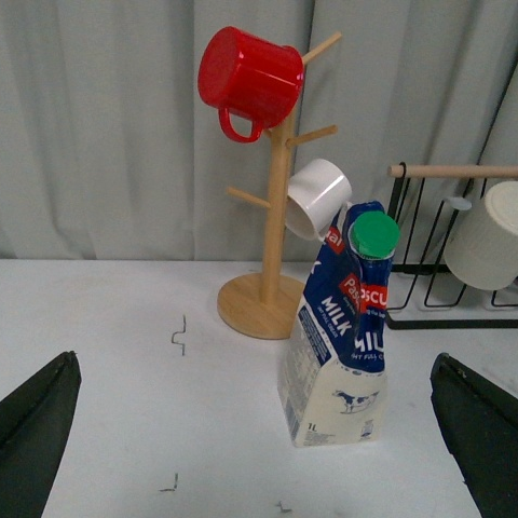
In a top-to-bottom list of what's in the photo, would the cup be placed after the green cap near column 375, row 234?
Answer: No.
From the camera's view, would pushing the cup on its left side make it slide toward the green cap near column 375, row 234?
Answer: Yes.
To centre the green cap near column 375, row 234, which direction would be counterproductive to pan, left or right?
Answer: Left.
